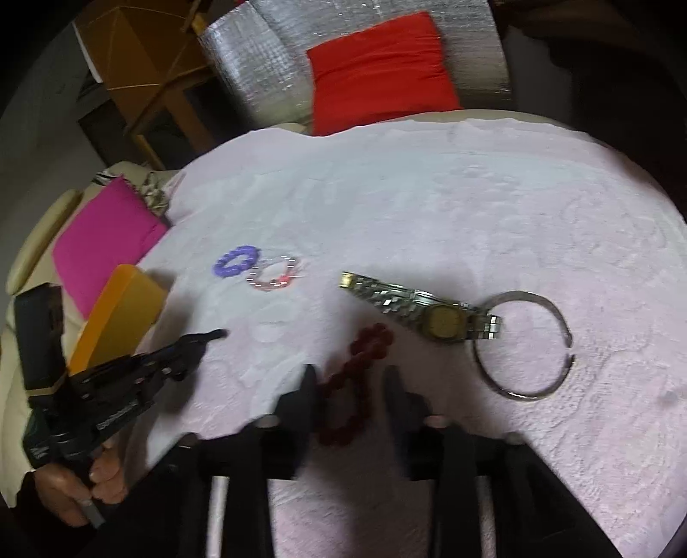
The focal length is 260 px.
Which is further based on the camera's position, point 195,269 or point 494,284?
point 195,269

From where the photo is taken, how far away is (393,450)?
11.2cm

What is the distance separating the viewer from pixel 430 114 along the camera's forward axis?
0.45 meters

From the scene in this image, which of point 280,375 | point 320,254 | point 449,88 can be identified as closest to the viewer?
point 280,375

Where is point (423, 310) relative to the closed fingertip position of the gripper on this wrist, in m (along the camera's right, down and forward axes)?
(0.044, -0.032, 0.023)

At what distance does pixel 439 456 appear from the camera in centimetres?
6.5

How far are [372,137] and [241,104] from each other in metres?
0.85

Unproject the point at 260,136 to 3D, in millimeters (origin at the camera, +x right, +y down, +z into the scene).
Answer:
(-216, -416, 539)

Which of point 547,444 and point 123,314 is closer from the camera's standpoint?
point 547,444

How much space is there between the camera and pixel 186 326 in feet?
0.76

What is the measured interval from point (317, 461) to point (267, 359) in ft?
0.25

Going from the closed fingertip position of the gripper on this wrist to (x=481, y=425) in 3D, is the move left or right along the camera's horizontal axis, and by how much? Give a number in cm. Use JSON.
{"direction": "right", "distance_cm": 6.3}

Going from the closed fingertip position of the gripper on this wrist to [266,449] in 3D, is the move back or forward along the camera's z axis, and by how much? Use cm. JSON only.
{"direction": "back", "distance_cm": 6.3}

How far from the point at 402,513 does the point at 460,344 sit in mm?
93

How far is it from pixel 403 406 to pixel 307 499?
0.08 metres

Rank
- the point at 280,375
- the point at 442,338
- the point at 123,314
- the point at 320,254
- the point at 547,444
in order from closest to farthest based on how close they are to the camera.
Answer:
1. the point at 547,444
2. the point at 442,338
3. the point at 280,375
4. the point at 320,254
5. the point at 123,314

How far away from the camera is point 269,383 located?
158 millimetres

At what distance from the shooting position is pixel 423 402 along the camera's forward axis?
9.3cm

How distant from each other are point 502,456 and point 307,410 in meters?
0.07

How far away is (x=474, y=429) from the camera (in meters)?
0.10

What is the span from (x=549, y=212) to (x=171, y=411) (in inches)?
13.86

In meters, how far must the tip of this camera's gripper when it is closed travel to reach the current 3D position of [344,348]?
0.03

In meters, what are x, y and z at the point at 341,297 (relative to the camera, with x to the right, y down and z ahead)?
(-0.004, -0.003, 0.179)

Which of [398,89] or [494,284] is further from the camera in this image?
[398,89]

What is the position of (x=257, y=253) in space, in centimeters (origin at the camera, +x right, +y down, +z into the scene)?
(-8.9, -4.9, 24.8)

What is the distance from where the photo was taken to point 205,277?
0.27 metres

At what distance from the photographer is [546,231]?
0.15 m
